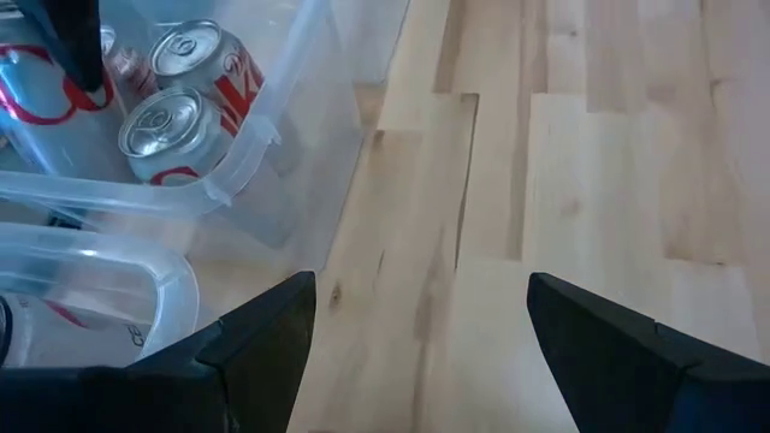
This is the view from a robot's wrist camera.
Input: Find the left/right offset of the silver soda can at pixel (60, 120) relative to the tips of the gripper. A rough figure will do. Answer in a sentence.
Output: The left/right displacement of the silver soda can at pixel (60, 120) relative to the tool tip is 209 mm left.
Input: How far ahead of your fingertips is the silver soda can at pixel (60, 120), counting only the way the gripper faces? A rough figure will do. Answer in a sentence.
Output: The fingertips would come level with the silver soda can at pixel (60, 120) after a forward move of 142 mm.
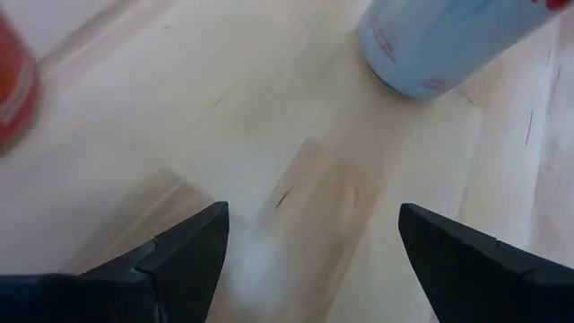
Input: Find the left/right offset of the red can at pixel (19, 67) relative to the tips of the gripper. A rough figure will do. Answer in a sentence.
Output: The left/right displacement of the red can at pixel (19, 67) relative to the tool tip is 98 mm left.
